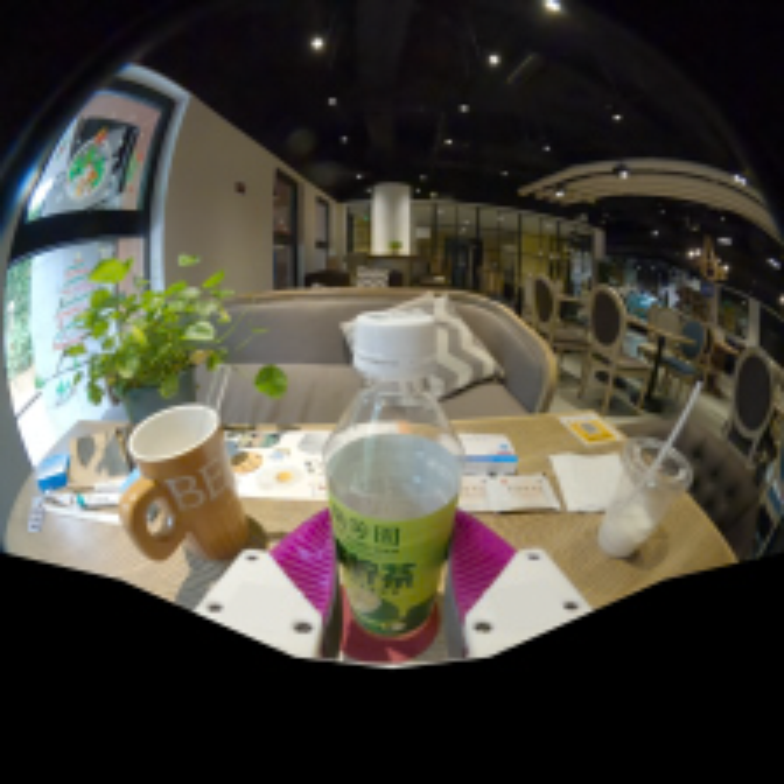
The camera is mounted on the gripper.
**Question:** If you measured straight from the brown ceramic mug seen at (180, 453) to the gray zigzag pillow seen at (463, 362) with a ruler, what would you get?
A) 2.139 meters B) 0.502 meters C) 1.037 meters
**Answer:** C

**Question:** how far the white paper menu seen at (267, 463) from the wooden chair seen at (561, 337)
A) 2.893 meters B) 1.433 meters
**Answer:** A

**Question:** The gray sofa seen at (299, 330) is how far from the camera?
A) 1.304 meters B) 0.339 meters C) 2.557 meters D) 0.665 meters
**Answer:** A

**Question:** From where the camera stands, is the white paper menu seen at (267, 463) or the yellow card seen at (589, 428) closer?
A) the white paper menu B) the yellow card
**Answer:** A

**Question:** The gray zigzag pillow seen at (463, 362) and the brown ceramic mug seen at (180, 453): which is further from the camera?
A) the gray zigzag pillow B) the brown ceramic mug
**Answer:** A

